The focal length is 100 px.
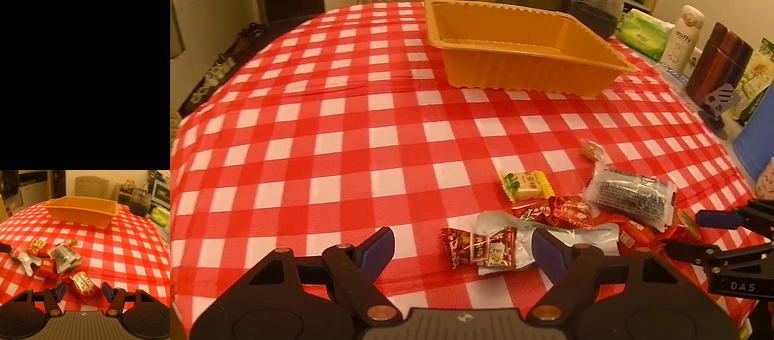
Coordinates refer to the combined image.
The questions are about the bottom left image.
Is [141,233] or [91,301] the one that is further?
[141,233]

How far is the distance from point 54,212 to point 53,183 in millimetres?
3179

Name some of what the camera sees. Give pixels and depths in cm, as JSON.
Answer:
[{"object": "checked tablecloth", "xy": [129, 251], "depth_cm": 24.9}, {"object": "orange tray", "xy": [84, 213], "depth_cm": 29.1}]

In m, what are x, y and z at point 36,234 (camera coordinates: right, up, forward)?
(-0.158, 0.069, 0.290)

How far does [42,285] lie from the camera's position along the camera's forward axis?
6.65 inches

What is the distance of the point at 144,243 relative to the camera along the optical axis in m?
0.28

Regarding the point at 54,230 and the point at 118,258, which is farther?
the point at 54,230

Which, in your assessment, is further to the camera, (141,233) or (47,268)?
(141,233)

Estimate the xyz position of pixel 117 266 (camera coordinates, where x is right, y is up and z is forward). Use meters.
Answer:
(0.072, -0.026, 0.210)

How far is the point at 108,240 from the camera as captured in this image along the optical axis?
27.7cm

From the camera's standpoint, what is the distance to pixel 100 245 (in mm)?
260

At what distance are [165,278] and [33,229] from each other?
447 mm

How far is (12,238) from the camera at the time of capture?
0.908 feet

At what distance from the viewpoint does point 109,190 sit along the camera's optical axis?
1130 millimetres

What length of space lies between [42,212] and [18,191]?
2065 mm

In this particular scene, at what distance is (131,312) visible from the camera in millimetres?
51

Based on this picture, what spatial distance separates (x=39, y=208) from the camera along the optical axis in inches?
18.91

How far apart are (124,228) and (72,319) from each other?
356mm
